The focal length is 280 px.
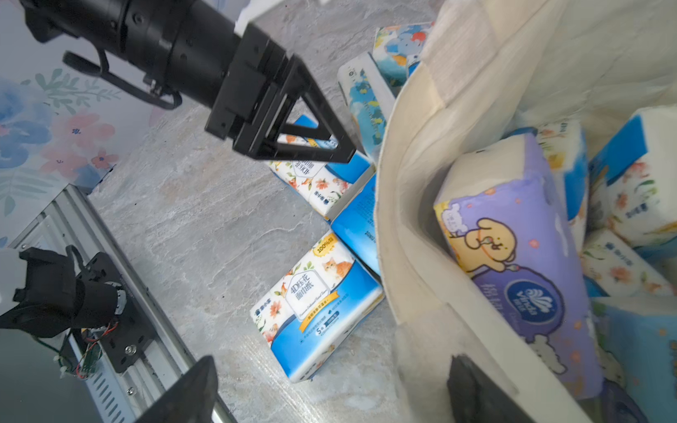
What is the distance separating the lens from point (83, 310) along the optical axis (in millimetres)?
378

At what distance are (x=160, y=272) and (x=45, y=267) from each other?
0.427 ft

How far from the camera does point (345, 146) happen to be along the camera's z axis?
0.709ft

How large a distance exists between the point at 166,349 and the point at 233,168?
27.8 cm

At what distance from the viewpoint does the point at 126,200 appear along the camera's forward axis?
0.52m

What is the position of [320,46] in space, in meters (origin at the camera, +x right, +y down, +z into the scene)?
(-0.035, -0.301, 0.545)

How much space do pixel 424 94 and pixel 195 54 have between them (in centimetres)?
14.2

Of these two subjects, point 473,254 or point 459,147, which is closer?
point 473,254

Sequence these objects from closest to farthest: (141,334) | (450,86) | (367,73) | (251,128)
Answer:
(450,86), (251,128), (367,73), (141,334)

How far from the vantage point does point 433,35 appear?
142mm

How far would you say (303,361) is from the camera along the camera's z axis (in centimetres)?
28.6

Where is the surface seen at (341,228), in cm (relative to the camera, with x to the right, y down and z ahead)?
(0.4, 1.9, 32.8)

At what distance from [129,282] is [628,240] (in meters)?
0.64

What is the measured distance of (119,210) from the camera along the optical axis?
0.52m

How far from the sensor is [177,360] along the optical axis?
1.266 ft

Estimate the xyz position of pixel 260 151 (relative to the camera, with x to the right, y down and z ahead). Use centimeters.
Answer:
(-5.2, -3.7, 18.5)

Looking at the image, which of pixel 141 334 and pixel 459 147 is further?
pixel 141 334

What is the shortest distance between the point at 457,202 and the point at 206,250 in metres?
0.40

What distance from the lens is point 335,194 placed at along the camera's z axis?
343 mm

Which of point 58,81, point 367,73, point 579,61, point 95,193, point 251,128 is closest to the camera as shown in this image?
point 251,128

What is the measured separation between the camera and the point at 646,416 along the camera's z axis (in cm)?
17.1

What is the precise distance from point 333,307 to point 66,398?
440 millimetres

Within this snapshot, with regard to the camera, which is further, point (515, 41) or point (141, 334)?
point (141, 334)
